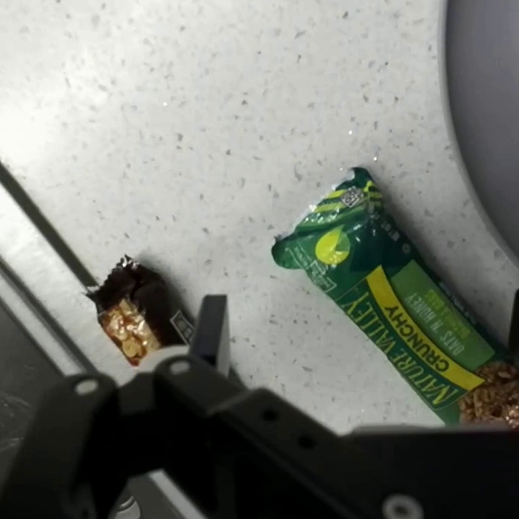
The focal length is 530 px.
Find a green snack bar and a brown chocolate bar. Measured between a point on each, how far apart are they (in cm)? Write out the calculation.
Green snack bar: pixel (355, 253), depth ≈ 20.3 cm
Brown chocolate bar: pixel (146, 325), depth ≈ 22.3 cm
Difference across the image ≈ 9.0 cm
Depth difference = 22.3 - 20.3 = 2.0 cm
Total distance = sqrt(difference across the image^2 + depth difference^2) = sqrt(9.0^2 + 2.0^2) = 9.2 cm
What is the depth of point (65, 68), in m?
0.22
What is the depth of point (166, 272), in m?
0.24
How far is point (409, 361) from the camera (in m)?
0.21
